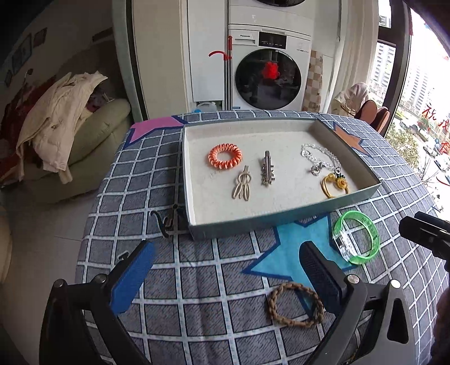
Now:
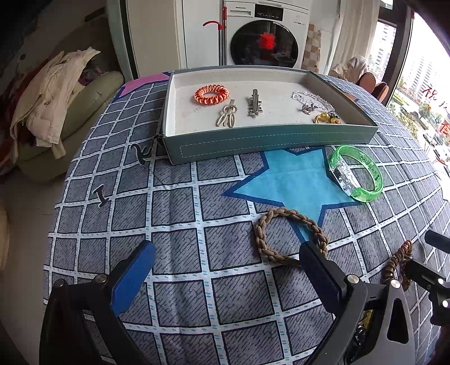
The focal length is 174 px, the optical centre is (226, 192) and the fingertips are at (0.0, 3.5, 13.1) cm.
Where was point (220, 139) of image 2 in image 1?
[238, 223]
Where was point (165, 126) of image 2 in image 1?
[187, 207]
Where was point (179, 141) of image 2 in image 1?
[202, 228]
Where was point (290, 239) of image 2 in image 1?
[295, 306]
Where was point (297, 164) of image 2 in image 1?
[304, 237]
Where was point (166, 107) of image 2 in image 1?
[184, 178]
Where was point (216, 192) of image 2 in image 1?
[236, 270]
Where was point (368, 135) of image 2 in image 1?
[371, 192]
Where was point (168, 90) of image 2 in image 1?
[181, 148]
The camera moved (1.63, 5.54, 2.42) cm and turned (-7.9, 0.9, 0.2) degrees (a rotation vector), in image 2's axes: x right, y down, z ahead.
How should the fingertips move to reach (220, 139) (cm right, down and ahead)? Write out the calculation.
Same point in image 1: (238, 223)
Lens distortion: small
Without the rotation = (238, 223) rotated by (7.9, -0.9, -0.2) degrees = (235, 199)
Parallax in y = 199 − 139 = 60 px
Pixels from centre = 199 − 192 = 7 px
Depth = (focal length × move down − pixels from centre × move ahead) / parallax = (174 × 5.54 − 7 × 2.42) / 60 = (963.96 − 16.94) / 60 = 947.02 / 60 = 15.8 cm
Right of the camera ≈ -0.6 cm
Down from the camera ≈ -5.0 cm
From the fingertips = (right, down, depth) − fingertips = (-0.6, -5.0, 15.8) − (0.0, 3.5, 13.1) = (-0.6, -8.5, 2.7) cm
Between the fingers? no
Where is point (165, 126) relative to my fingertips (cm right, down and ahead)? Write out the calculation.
Same point in image 1: (187, 207)
Lens distortion: too large to triangulate
Depth by eye ≈ 15.0 cm
Right of the camera ≈ -5.8 cm
Down from the camera ≈ -6.3 cm
From the fingertips = (right, down, depth) − fingertips = (-5.8, -6.3, 15.0) − (0.0, 3.5, 13.1) = (-5.8, -9.8, 1.9) cm
Between the fingers? no
